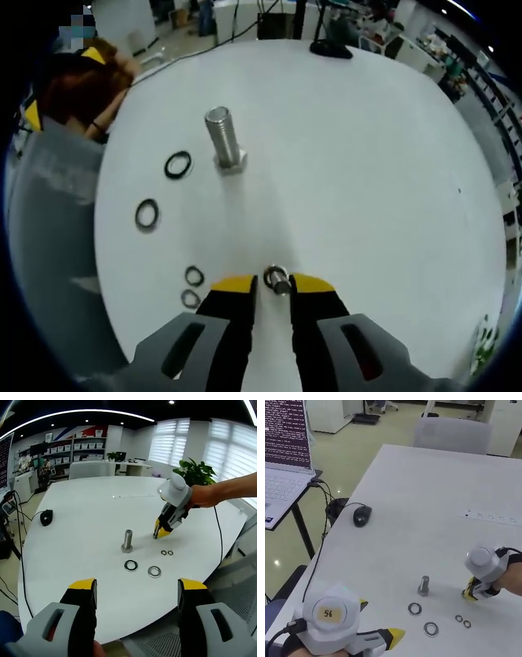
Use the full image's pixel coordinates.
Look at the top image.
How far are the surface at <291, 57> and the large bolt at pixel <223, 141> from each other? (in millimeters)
Close to 281 mm.

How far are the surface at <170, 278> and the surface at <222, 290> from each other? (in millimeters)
Close to 88 mm.

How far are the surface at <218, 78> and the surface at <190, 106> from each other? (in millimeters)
Close to 78 mm.

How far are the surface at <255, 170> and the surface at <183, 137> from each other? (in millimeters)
Close to 101 mm.

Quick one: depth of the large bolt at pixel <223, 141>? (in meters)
It's 0.127 m away.

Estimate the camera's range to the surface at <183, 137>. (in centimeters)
18.2 cm, roughly.

